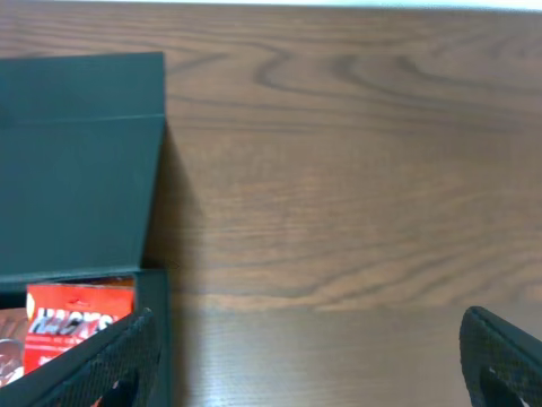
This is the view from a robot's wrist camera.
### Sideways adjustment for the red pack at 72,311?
About 197 mm left, I think.

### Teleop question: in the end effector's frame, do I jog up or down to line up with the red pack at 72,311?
Go down.

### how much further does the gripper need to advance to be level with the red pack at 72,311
The red pack at 72,311: 169 mm.

